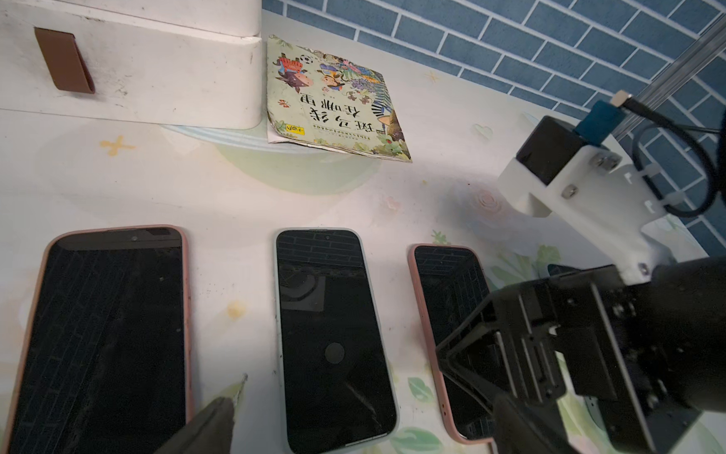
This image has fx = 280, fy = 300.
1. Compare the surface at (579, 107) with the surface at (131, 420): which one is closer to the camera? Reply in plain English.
the surface at (131, 420)
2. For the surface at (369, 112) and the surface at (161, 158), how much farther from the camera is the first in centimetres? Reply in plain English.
Depth difference is 13.2 centimetres.
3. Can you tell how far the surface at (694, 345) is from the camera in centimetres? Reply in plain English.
About 9.5 centimetres.
